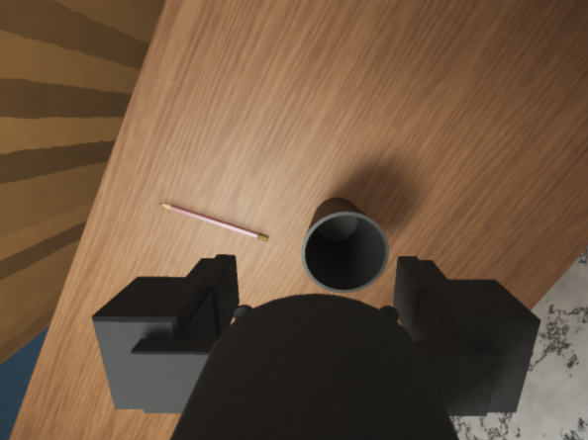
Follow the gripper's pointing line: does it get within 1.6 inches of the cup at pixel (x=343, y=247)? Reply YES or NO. NO
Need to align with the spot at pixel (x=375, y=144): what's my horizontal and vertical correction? Move 2.4 inches to the right and 1.6 inches up.
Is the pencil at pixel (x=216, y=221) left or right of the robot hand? Should be left.
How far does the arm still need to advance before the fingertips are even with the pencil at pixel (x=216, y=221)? Approx. 8.5 inches.
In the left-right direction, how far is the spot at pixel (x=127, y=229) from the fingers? Close to 8.3 inches to the left.
